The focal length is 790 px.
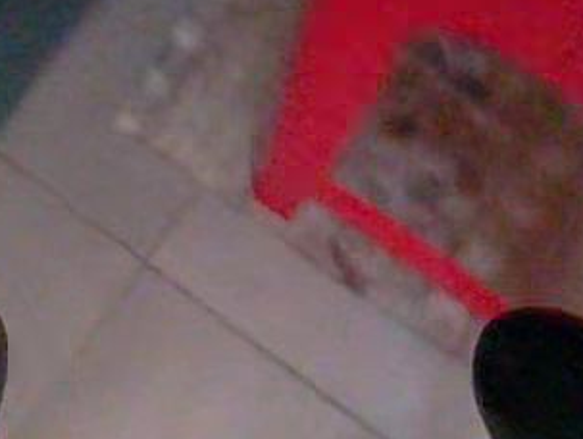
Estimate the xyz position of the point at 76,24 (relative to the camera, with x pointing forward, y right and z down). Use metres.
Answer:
(0.711, -0.197, -0.178)

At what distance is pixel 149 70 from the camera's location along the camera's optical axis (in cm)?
70.8

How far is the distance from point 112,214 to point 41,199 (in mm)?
67

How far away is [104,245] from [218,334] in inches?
4.98

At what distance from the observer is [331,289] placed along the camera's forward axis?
659 millimetres

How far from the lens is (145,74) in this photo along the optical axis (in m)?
0.706

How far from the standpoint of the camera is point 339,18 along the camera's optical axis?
40.0 cm

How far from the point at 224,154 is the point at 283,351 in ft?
0.583

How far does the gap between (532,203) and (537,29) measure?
0.369 m

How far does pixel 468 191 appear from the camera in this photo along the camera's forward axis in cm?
67.3

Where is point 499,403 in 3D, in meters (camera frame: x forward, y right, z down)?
(0.094, 0.024, 0.022)

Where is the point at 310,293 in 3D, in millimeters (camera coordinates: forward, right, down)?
(659, 15, 62)

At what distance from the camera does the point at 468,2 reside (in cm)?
33.1

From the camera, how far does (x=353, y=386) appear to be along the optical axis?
0.640 m

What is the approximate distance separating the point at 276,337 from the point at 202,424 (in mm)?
94

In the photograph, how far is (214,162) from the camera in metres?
0.685

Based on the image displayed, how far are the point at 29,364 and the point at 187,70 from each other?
0.967ft

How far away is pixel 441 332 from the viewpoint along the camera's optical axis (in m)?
0.649
